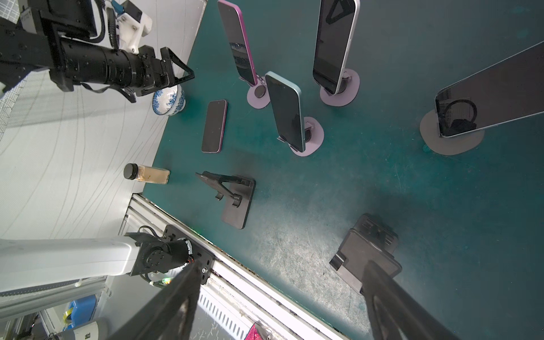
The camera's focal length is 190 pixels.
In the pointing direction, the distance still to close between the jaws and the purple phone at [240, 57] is 394 mm.
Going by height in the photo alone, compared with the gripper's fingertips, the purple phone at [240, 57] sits higher.
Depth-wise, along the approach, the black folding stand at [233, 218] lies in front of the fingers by 306 mm.
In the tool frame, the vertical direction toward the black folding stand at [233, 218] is down.
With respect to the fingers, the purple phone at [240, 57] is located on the left.
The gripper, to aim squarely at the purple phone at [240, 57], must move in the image up.
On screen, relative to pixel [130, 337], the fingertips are higher.
